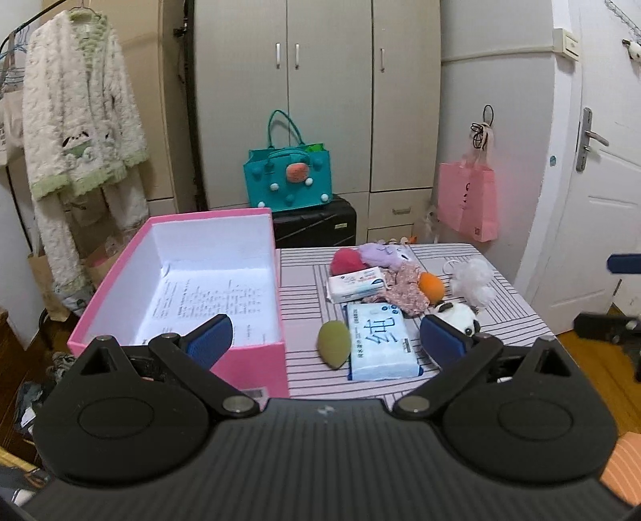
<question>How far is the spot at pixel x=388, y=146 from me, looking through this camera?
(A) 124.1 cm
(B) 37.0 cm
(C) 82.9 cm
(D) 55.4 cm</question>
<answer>A</answer>
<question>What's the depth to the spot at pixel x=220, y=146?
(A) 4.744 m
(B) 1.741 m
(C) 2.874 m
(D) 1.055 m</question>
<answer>D</answer>
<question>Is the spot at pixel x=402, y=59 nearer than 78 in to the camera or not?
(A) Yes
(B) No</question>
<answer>A</answer>
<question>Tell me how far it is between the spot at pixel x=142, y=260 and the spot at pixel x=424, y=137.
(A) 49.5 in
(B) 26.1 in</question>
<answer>A</answer>
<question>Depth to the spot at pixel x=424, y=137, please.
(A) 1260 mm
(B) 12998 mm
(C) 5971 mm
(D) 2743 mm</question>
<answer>A</answer>
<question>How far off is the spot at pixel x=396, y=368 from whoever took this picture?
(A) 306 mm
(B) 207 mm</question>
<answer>A</answer>
